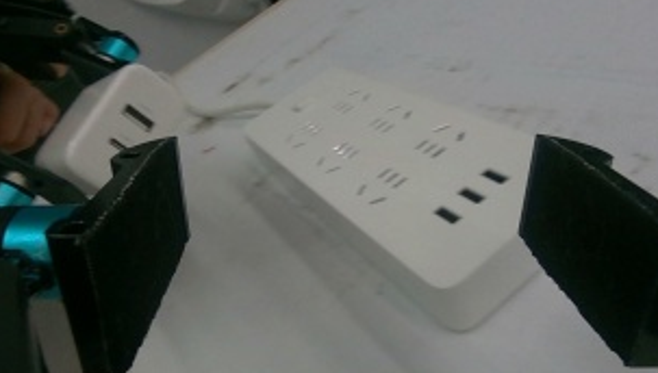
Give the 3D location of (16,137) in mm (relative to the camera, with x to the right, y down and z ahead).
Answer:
(-167, -26, 246)

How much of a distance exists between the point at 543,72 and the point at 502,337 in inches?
7.35

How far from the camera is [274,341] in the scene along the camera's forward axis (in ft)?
0.726

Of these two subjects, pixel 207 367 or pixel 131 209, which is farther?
pixel 207 367

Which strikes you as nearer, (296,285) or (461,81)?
(296,285)

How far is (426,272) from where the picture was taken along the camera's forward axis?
180mm

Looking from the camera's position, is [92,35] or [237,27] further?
[237,27]

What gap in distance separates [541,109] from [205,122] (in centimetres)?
29.6

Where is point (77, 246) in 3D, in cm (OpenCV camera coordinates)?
(-3.7, 0.9, 6.7)

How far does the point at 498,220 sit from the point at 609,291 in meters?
0.103

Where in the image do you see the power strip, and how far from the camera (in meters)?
(387, 191), 0.223 meters

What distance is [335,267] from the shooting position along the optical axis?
24.2cm

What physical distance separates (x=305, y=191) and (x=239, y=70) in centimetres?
29.7

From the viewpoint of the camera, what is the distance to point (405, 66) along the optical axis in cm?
37.8

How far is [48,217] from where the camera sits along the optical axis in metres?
0.080

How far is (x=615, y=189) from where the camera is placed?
80 mm

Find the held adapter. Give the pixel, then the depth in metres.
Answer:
(114,120), 0.164 metres

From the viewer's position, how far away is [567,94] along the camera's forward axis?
0.274 m

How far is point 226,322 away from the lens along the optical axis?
0.243 meters
